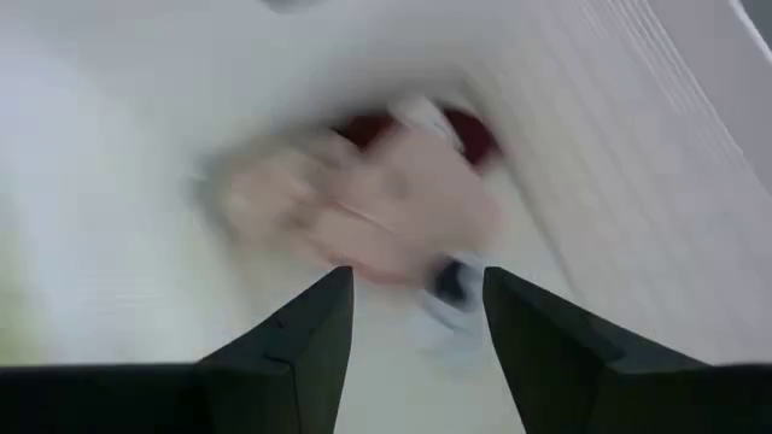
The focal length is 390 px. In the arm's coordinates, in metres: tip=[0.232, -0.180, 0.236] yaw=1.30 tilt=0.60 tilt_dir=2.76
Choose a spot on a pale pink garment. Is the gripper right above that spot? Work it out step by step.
Pale pink garment: pixel (375, 205)
Where the gripper would land: (378, 306)
Gap right in the image ≈ -0.006 m
Gap up in the image ≈ 0.071 m
Image right, in the arm's axes = (cos(yaw), sin(yaw)) = (cos(1.30), sin(1.30)) = (0.267, 0.964)
Image up, in the arm's axes = (-sin(yaw), cos(yaw)) = (-0.964, 0.267)
Move = gap right × image right + gap up × image up = -0.006 × (0.267, 0.964) + 0.071 × (-0.964, 0.267) = (-0.070, 0.013) m
Goal = tip + move = (0.232, -0.180) + (-0.070, 0.013) = (0.162, -0.167) m
Length of the move = √((-0.070)² + 0.013²) = 0.071 m
Lined up (within 0.02 m)? 0.071 ≥ 0.02, so no
